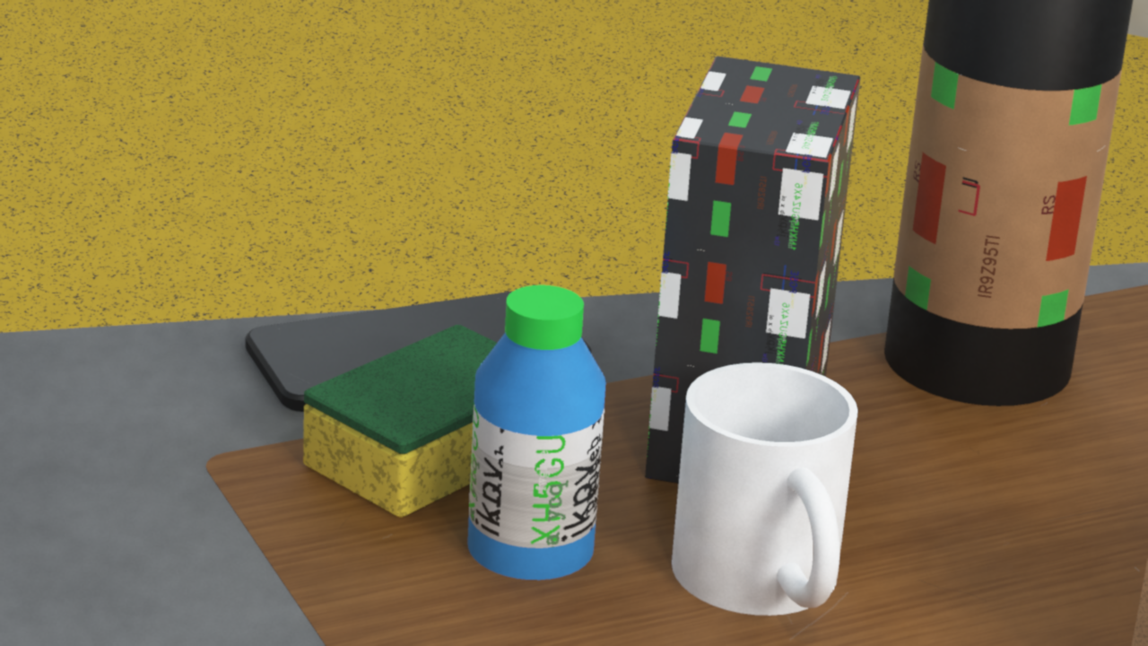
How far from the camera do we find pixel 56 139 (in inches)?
146.78

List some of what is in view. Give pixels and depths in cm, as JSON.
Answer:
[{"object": "bottle", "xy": [536, 440], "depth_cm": 100.8}, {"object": "box", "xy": [750, 232], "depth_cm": 105.0}]

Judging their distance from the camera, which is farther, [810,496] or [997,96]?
[997,96]

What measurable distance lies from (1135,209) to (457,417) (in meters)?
2.795

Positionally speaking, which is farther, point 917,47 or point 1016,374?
point 917,47

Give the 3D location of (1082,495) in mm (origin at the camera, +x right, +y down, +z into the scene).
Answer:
(219, 74, 1121)

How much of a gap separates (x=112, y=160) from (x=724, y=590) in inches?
108.94

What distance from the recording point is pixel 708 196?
1048 mm

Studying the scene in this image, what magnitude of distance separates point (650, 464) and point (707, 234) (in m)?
0.112

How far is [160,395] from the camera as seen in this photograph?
3.784 ft

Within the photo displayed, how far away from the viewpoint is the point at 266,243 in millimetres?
3465

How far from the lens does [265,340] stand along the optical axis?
3.896ft

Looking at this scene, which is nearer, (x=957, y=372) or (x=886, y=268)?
(x=957, y=372)

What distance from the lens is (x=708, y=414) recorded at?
1.045 meters

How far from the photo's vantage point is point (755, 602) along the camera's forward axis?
1.021 metres

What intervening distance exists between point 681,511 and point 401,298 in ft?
7.646

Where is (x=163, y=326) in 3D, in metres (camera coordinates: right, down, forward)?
(-0.191, 0.001, 1.212)

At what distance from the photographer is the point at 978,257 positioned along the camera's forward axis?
1.157 m
